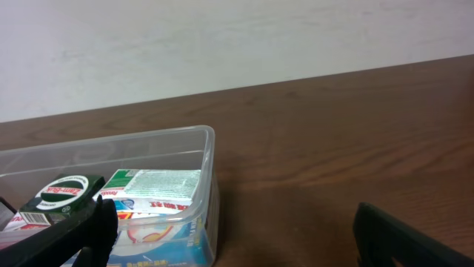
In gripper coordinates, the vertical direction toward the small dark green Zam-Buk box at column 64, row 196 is down.
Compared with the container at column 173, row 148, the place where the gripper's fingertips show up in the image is lower.
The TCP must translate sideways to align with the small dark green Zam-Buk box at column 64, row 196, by 20.0 centimeters left.
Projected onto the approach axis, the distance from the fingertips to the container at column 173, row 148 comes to 19.5 centimeters.
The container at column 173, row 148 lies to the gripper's left.
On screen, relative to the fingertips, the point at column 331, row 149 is higher.
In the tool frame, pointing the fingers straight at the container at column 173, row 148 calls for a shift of 7.8 centimeters left and 7.3 centimeters down.
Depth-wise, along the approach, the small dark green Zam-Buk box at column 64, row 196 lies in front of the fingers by 14.9 centimeters.
